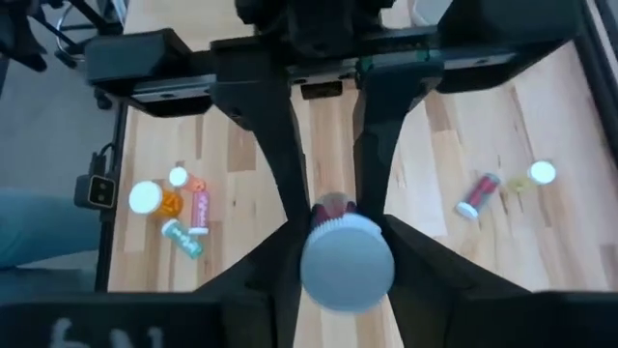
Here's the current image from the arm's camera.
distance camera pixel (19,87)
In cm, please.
167.8 centimeters
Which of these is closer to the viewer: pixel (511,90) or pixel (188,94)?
pixel (188,94)
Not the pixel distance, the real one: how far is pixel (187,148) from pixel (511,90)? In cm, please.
50.6 centimeters
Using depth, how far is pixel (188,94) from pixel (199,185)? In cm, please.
35.9 centimeters
